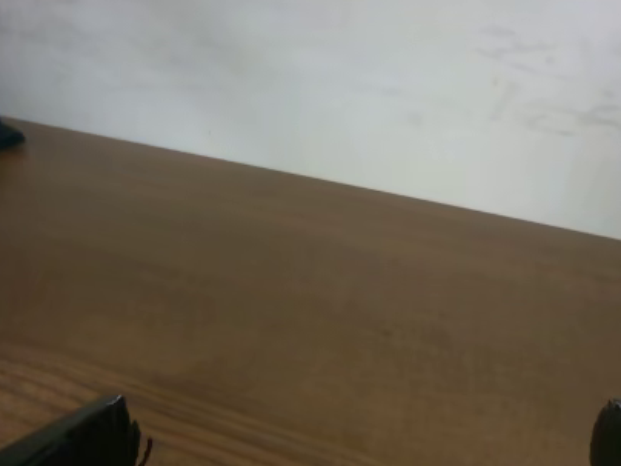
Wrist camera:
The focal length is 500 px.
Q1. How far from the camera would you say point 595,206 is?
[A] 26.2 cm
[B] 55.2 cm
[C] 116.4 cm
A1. B

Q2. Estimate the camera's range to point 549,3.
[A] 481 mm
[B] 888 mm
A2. A

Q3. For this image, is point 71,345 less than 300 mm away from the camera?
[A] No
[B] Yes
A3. A

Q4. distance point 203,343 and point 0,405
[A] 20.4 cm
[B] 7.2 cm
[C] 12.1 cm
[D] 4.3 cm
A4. C

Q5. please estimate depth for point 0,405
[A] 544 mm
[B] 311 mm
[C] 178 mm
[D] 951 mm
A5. B

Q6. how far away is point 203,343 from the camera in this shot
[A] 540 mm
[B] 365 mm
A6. B

